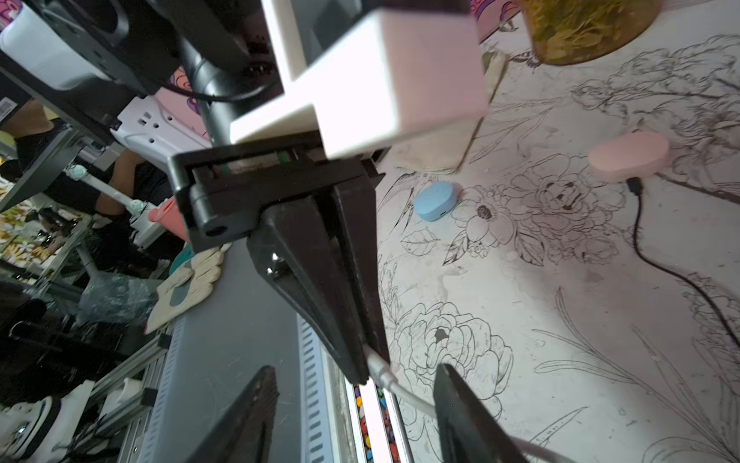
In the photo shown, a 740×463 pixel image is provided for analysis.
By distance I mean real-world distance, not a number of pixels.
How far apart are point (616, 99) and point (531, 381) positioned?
319 mm

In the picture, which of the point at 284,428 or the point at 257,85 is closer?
the point at 257,85

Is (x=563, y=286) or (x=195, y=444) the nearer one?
(x=563, y=286)

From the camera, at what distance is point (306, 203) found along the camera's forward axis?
111 millimetres

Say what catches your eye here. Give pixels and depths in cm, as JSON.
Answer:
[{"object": "small light-blue rounded case", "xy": [435, 200], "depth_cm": 40.0}]

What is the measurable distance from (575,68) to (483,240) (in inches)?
10.64

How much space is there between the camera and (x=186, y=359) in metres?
0.583

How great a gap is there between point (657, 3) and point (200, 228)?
0.567 metres

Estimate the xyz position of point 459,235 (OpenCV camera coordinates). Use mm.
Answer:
(114, 3, 383)

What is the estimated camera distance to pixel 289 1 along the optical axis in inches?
2.41

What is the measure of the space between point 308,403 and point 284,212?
1.155 feet

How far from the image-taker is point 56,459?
24.07 inches

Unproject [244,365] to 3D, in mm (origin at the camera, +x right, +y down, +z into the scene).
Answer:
(-212, 208, 483)

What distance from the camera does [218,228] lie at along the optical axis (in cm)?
10.7

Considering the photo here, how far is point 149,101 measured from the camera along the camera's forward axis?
331 millimetres

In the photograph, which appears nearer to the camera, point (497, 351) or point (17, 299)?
point (497, 351)

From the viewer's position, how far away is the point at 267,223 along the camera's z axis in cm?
10.5

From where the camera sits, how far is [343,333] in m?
0.116
